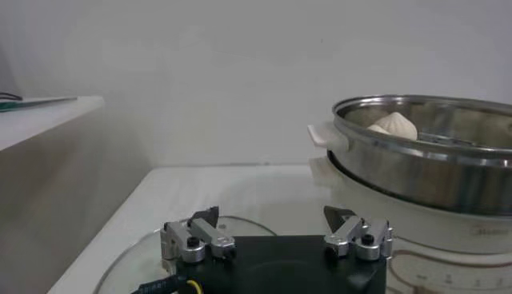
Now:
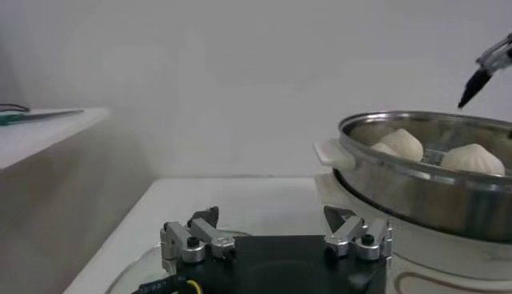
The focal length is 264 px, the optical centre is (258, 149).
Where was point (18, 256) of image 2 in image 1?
[16, 248]
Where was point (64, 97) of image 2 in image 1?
[57, 86]
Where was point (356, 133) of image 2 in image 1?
[350, 116]
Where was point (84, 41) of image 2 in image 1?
[75, 29]
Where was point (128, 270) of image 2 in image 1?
[125, 255]
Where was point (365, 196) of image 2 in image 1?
[359, 176]
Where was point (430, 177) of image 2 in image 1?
[423, 155]
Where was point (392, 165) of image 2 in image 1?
[386, 145]
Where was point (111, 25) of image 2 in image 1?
[103, 12]
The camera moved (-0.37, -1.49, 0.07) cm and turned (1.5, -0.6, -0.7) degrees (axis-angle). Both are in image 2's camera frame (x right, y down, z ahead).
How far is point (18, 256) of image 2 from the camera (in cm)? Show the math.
In image 1: (16, 248)
Lens distortion: small
Corrected for the turn = (16, 248) rotated by (-1.5, 0.6, 0.7) degrees = (17, 252)
Shift in y = 252 - 256 = -4 px, too small to triangulate
Depth ≈ 82.6 cm
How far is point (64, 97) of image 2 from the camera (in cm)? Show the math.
In image 1: (57, 86)
Lens distortion: small
Corrected for the turn = (57, 86) rotated by (-1.5, 0.6, 0.7) degrees = (63, 91)
Shift in y = 91 - 97 = -6 px, too small to triangulate
Depth ≈ 66.3 cm
